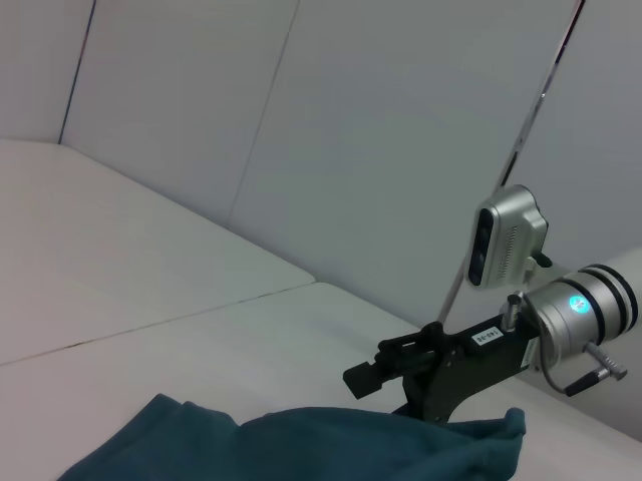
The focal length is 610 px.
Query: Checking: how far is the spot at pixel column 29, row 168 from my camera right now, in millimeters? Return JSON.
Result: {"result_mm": 922}
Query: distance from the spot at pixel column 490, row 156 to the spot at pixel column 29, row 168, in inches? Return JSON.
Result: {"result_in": 26.2}
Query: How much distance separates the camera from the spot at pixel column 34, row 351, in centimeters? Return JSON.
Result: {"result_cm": 47.8}
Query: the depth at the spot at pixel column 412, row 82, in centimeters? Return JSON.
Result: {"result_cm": 84.9}
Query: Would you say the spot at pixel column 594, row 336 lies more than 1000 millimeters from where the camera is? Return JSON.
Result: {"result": false}
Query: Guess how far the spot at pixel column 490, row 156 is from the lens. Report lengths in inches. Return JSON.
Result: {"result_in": 32.1}
